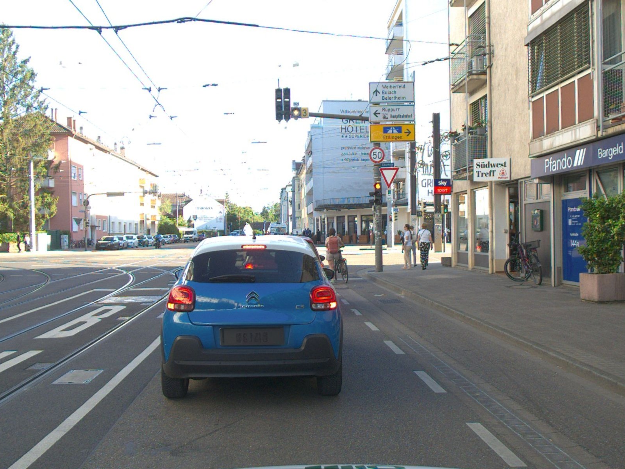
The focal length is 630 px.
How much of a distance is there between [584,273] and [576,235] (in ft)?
8.21

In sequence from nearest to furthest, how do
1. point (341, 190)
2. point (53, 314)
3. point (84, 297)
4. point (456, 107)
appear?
point (53, 314) < point (84, 297) < point (456, 107) < point (341, 190)

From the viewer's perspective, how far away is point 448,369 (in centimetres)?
728

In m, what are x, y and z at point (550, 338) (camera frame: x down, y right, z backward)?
(1.29, 3.11, -8.21)

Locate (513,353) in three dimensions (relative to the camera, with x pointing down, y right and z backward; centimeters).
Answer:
(144, 254, -795)

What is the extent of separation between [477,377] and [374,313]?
5.60 metres

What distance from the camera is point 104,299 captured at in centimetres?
1484

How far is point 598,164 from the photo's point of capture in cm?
1198

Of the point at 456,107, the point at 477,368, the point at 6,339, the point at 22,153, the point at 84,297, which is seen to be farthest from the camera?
the point at 22,153

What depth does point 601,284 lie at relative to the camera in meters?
11.3

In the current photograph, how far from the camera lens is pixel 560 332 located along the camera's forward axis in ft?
28.4

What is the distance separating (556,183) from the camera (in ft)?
48.2

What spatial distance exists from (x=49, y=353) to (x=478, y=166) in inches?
512

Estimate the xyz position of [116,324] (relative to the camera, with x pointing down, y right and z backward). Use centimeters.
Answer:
(145, -332, -1076)

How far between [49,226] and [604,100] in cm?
6667

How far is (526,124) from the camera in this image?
16414mm

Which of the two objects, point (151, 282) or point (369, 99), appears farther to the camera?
point (369, 99)

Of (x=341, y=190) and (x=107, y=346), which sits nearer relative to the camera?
(x=107, y=346)

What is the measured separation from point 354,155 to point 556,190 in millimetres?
60043

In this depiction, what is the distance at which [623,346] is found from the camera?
7538 millimetres

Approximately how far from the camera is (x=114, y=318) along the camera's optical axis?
1132 centimetres

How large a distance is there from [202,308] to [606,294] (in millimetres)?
8442

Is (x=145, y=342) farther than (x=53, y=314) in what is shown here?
No
